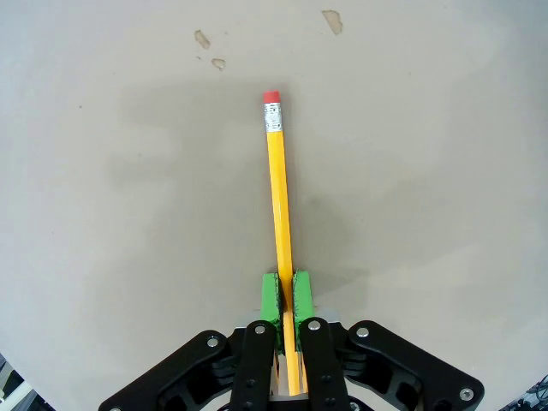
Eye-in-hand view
The surface at (491, 221) is at a depth of 14.9 centimetres.
Relative to the camera, the surface at (324, 326) sits at a depth of 10.4 centimetres.
The distance separating the surface at (491, 221) and the surface at (324, 326) is roughly 12.2 centimetres.
Comparing the surface at (427, 271) with the surface at (282, 44), the nearer to the camera is the surface at (282, 44).
